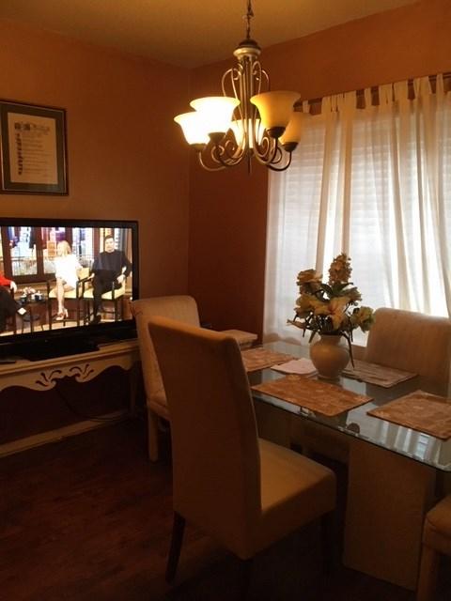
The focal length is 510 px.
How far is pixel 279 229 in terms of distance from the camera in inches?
128

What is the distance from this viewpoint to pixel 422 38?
8.36ft

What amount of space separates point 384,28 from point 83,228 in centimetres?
199

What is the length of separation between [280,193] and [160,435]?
1680mm

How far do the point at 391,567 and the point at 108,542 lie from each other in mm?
1187

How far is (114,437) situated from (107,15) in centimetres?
247

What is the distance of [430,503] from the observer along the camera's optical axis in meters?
1.94

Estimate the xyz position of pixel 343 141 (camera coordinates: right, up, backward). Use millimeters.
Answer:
(658, 889, -2852)

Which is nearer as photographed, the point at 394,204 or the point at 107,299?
the point at 394,204

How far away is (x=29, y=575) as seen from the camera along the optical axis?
204 centimetres

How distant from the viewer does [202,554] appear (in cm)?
217

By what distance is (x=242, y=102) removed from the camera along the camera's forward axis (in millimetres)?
2191

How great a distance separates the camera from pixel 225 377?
1.56m

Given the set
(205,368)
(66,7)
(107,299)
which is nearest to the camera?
(205,368)

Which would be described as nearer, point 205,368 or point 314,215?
point 205,368

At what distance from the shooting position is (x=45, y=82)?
3021 mm

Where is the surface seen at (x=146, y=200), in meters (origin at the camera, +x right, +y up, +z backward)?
(-0.56, 0.71, -3.62)

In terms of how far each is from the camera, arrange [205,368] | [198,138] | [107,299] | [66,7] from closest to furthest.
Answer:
1. [205,368]
2. [198,138]
3. [66,7]
4. [107,299]

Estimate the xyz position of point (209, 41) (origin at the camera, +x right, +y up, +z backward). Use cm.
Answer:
(-10, 159, -313)

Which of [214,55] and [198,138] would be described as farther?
[214,55]

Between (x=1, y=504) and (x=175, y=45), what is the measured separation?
2812 millimetres

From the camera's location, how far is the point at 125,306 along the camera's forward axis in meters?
3.28

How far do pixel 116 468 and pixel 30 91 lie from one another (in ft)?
7.29
